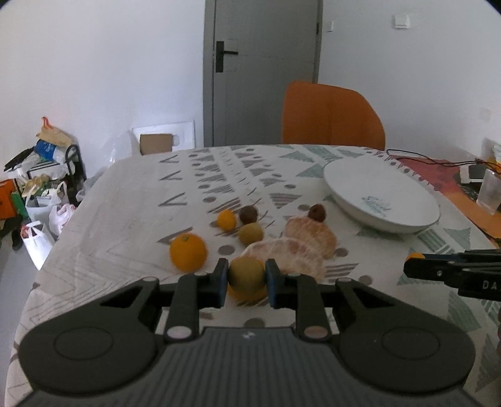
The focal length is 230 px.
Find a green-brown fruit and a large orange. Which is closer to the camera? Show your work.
Green-brown fruit: pixel (249, 234), depth ≈ 25.2 cm
Large orange: pixel (188, 250), depth ≈ 21.3 cm
Compare the depths: 21.3 < 25.2
Closer: large orange
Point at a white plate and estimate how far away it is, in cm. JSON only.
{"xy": [369, 190], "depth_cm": 37.2}
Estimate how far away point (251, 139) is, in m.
1.753
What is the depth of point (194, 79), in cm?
142.2
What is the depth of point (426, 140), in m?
0.827
